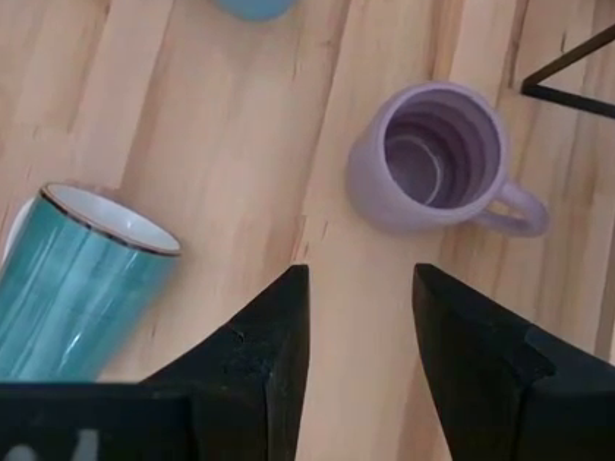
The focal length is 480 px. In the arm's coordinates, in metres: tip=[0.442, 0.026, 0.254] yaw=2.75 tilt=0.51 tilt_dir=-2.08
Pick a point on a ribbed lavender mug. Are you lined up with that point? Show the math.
Ribbed lavender mug: at (435, 160)
Spot straight below the gripper: (309, 273)
Error right in the image ≈ 0.095 m
Error up in the image ≈ 0.086 m
Image right, in the arm's axes = (cos(yaw), sin(yaw)) = (cos(2.75), sin(2.75)) = (-0.924, 0.382)
Image up, in the arm's axes = (-sin(yaw), cos(yaw)) = (-0.382, -0.924)
Move = error right × image right + error up × image up = 0.095 × (-0.924, 0.382) + 0.086 × (-0.382, -0.924) = (-0.121, -0.043) m
New position = tip + move = (0.442, 0.026) + (-0.121, -0.043) = (0.321, -0.017) m
Distance to move = √((-0.121)² + (-0.043)²) = 0.128 m
Lined up (within 0.02 m)? 0.128 ≥ 0.02, so no
